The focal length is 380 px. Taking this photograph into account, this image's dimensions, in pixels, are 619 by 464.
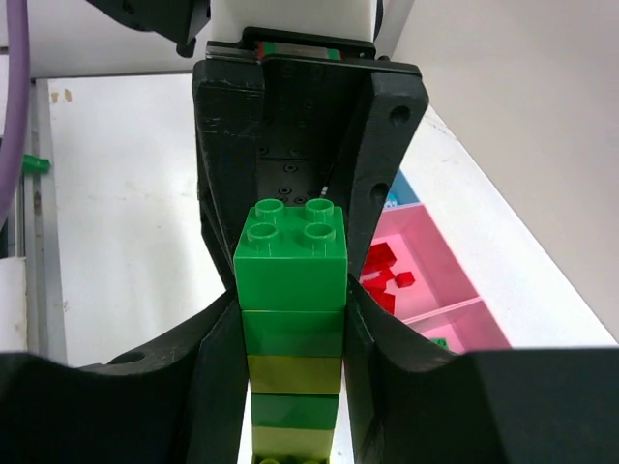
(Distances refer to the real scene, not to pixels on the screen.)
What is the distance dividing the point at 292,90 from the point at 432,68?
746 millimetres

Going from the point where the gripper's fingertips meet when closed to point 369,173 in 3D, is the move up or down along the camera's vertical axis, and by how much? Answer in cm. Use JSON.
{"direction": "up", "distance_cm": 4.4}

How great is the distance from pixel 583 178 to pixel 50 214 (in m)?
0.74

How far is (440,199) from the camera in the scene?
0.65 metres

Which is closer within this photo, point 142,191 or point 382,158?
point 382,158

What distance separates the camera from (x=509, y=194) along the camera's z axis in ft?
2.20

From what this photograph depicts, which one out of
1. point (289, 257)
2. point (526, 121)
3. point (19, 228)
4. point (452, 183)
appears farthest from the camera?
point (452, 183)

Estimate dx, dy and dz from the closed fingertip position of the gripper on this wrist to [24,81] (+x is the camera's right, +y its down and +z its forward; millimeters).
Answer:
(-110, -81, 3)

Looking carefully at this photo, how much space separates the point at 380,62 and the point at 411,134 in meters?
0.03

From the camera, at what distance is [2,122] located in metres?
0.54

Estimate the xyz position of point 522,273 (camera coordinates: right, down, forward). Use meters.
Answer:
(0.331, 0.060, 0.594)

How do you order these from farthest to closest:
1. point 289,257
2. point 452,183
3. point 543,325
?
1. point 452,183
2. point 543,325
3. point 289,257

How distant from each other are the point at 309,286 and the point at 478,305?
415mm

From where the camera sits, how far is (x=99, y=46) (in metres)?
0.68

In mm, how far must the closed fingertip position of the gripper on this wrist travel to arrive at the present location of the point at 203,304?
338

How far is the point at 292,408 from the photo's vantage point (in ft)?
0.45

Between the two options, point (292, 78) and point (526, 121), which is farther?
point (526, 121)

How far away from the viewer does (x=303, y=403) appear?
13.6 centimetres

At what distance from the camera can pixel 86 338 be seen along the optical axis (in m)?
0.41

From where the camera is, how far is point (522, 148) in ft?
2.06

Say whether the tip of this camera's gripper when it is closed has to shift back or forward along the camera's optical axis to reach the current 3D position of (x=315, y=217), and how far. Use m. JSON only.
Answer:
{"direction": "back", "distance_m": 0.029}

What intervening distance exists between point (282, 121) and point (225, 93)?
0.04 meters

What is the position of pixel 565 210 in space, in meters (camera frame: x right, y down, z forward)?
(0.391, -0.038, 0.583)

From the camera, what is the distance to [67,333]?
1.335 feet

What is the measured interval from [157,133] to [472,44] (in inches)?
22.27

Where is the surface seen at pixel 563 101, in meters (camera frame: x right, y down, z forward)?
(0.368, -0.196, 0.552)

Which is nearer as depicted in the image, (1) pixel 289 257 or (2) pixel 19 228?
(1) pixel 289 257
